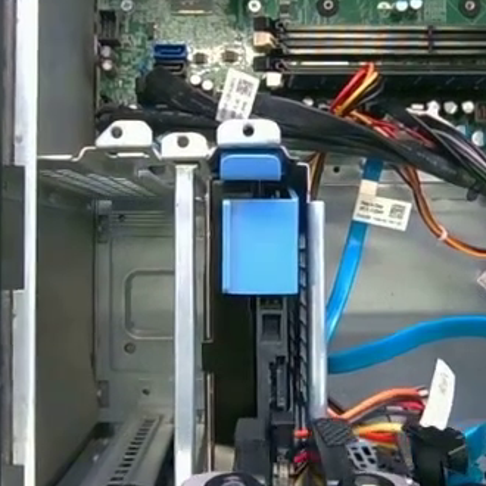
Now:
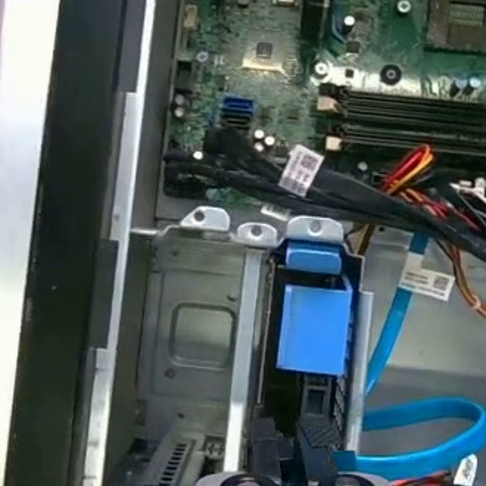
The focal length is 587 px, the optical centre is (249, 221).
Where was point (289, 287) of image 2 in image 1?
[227, 201]
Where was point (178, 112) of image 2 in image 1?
[106, 65]
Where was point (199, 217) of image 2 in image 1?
[117, 133]
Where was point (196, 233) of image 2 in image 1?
[117, 153]
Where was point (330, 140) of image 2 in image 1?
[270, 76]
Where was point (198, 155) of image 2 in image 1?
[131, 107]
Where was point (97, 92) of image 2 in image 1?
out of view
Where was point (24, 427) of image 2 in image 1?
out of view
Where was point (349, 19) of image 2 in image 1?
out of view
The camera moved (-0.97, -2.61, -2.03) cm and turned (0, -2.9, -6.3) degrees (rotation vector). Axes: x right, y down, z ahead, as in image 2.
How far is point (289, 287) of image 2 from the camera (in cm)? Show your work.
Same point in image 1: (227, 201)
Lens distortion: small
Without the rotation = (227, 201) rotated by (0, 2.9, 6.3) degrees = (259, 200)
Shift in y = 200 - 287 = -87 px
Pixels from centre = 200 - 221 = -21 px
Depth = (focal length * move down - pixels from centre * move ahead) / shift = (587 * (-2.61) - (-21) * (-2.03)) / (-87) = (-1532.07 - 42.63) / (-87) = -1574.7 / (-87) = 18.1 cm
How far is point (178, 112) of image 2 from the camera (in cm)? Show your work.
Same point in image 1: (106, 65)
Lens distortion: small
Without the rotation = (106, 65) rotated by (0, 2.9, 6.3) degrees = (155, 54)
Shift in y = 54 - 112 = -58 px
Pixels from centre = 54 - 221 = -167 px
Depth = (focal length * move down - pixels from centre * move ahead) / shift = (587 * (-2.61) - (-167) * (-2.03)) / (-58) = (-1532.07 - 339.01) / (-58) = -1871.08 / (-58) = 32.3 cm
